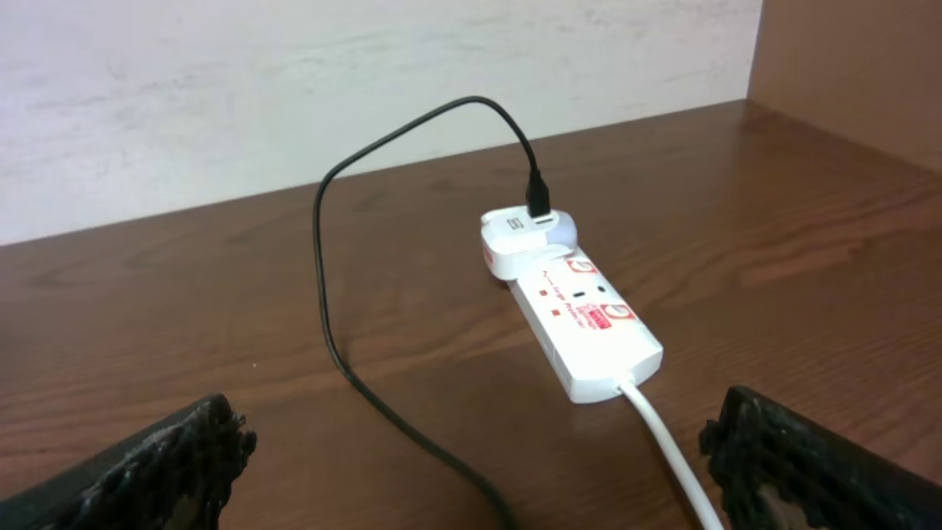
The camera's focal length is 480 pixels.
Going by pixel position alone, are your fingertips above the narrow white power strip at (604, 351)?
No.
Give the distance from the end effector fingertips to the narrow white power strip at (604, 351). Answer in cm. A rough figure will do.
20 cm.
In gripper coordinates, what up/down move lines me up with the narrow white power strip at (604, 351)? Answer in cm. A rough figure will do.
9 cm down.
